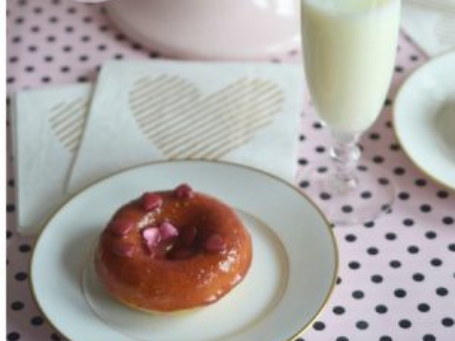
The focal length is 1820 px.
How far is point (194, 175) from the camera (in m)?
1.055
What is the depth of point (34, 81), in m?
1.163
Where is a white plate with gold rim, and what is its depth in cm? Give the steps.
Location: (200, 331)
Opposite edges: (34, 288), (337, 258)
Span in the image = √((337 − 34)² + (288 − 258)²) = 304 px
Physical span ≈ 16.3 cm
Depth = focal length × physical span ÷ span in the image = 1820 × 16.3 ÷ 304 = 97.6 cm
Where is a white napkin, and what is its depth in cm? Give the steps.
Location: (190, 117)
Opposite edges: (87, 126), (302, 102)
Span in the image = √((302 − 87)² + (126 − 102)²) = 216 px
Physical span ≈ 13.5 cm
Depth = focal length × physical span ÷ span in the image = 1820 × 13.5 ÷ 216 = 113.8 cm
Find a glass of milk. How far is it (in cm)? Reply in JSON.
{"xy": [351, 58], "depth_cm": 102.5}
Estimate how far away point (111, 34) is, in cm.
121.9
